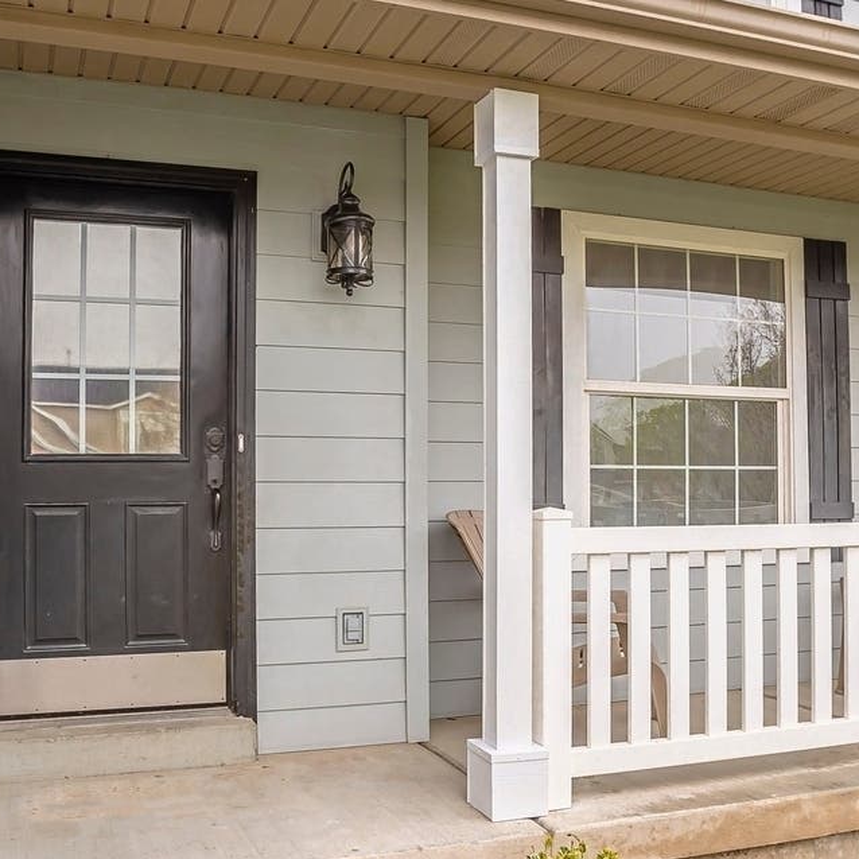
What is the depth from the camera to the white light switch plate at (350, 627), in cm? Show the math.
Edges: (352, 608), (352, 651)
Real size parallel to the image plane ≈ 14.8 cm
Size in the image = 651 - 608 = 43 px
Focal length ≈ 990 px
Depth = focal length · real size / size in the image = 990 · 14.8 / 43 = 340.7 cm
